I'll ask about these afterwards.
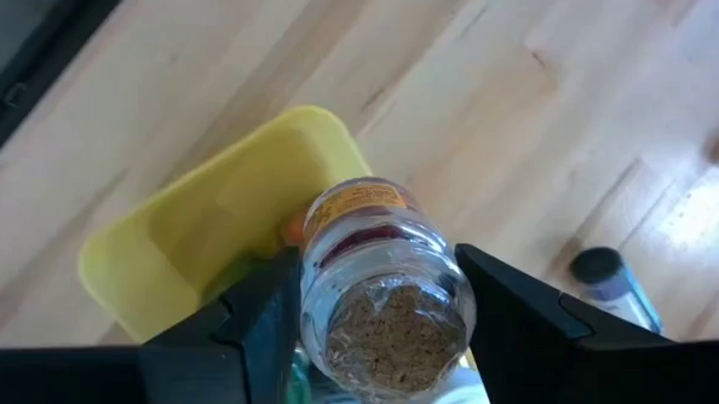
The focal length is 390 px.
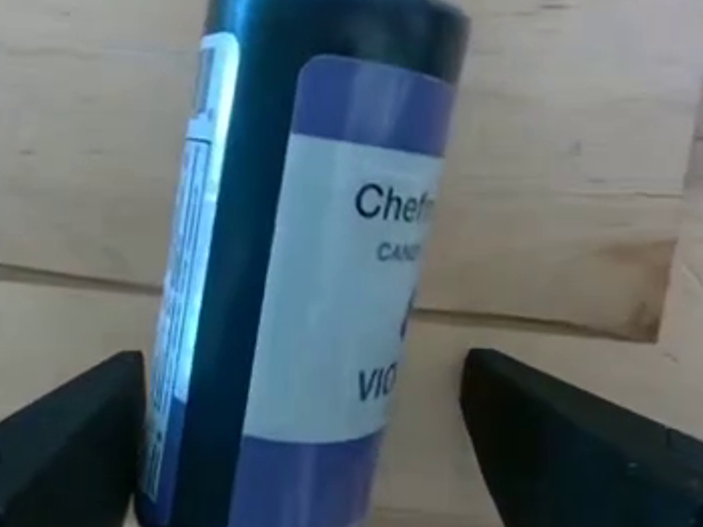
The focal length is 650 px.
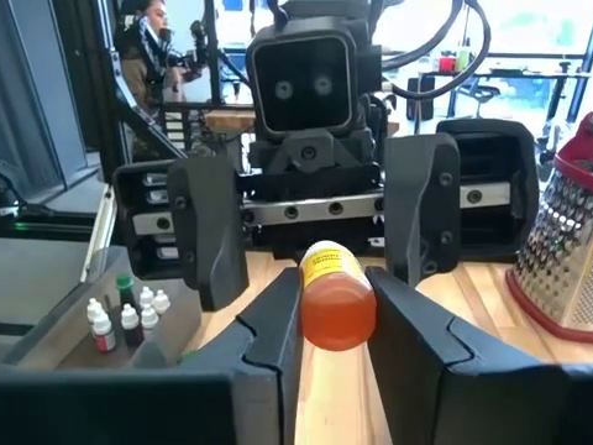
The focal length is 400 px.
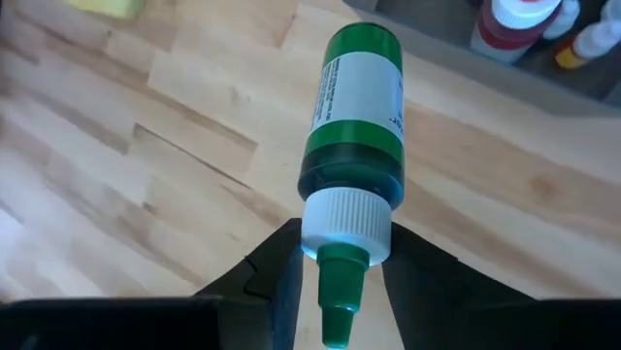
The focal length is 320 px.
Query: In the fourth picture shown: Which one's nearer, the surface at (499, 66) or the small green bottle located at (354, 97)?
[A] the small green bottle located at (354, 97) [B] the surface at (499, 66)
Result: [A] the small green bottle located at (354, 97)
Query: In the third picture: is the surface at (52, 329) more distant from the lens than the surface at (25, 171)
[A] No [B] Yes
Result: [A] No
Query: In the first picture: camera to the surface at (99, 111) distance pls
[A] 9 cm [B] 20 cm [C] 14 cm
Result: [B] 20 cm
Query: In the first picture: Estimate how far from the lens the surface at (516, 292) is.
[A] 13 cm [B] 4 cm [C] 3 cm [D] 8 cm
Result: [D] 8 cm
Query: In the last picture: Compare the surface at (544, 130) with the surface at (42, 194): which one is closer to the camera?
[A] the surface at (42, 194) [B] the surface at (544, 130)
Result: [B] the surface at (544, 130)
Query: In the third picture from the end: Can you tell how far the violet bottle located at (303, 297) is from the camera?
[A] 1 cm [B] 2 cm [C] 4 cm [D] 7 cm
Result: [D] 7 cm
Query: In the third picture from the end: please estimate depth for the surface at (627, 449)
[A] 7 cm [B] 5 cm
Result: [A] 7 cm
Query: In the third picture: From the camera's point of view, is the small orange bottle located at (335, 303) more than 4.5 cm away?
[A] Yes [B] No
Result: [A] Yes
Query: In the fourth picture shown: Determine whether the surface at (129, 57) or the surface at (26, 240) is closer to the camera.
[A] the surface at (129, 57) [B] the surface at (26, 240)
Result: [A] the surface at (129, 57)
